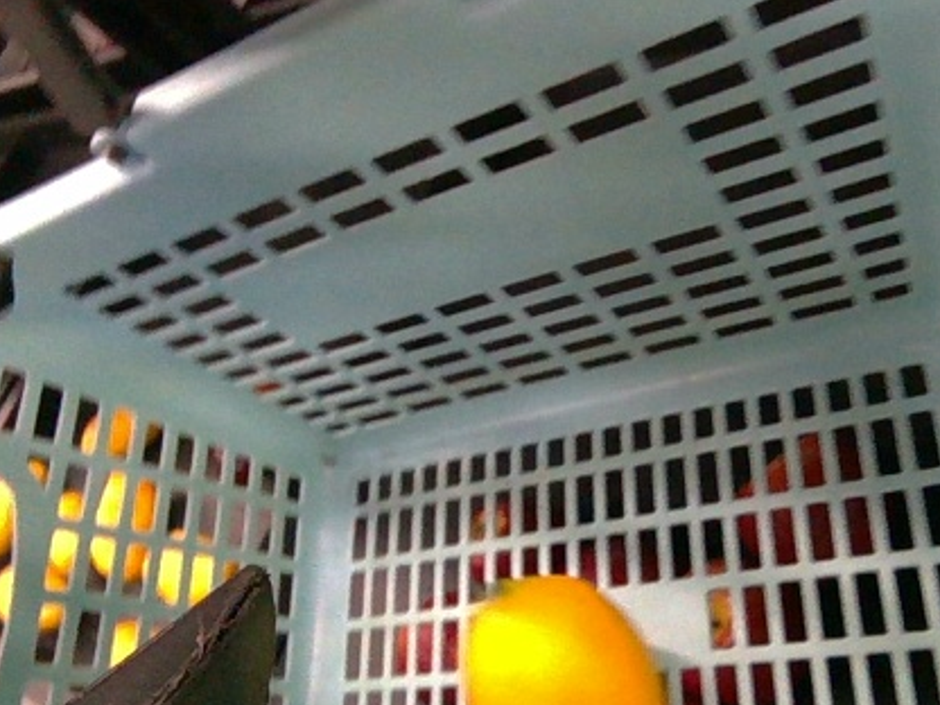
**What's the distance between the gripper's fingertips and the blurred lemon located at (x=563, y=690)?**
22.8 cm

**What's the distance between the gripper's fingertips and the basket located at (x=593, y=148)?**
19.3 cm

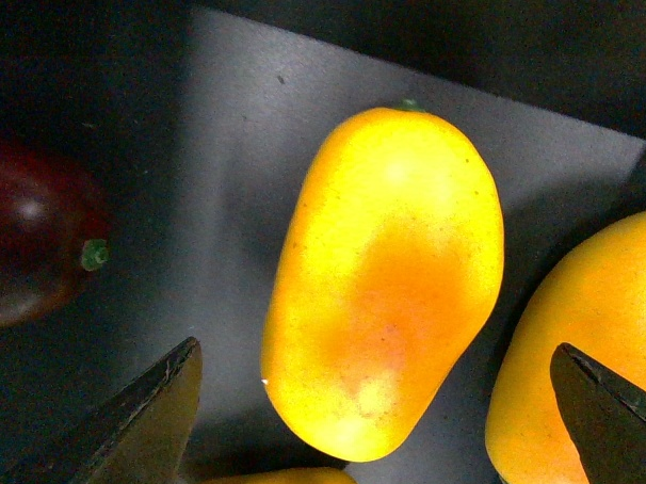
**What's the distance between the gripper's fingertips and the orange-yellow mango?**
2.0 cm

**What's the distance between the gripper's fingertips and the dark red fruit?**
9.1 cm

